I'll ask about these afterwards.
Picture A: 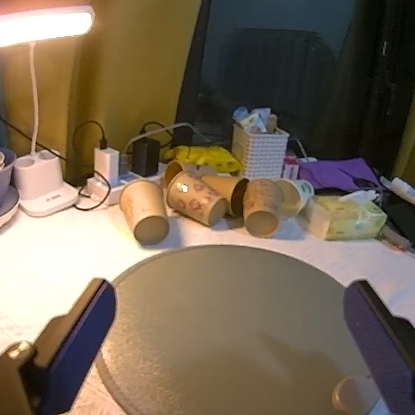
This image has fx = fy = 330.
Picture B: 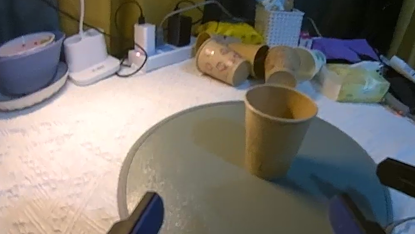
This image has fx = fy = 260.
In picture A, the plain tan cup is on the left.
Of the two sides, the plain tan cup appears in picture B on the right.
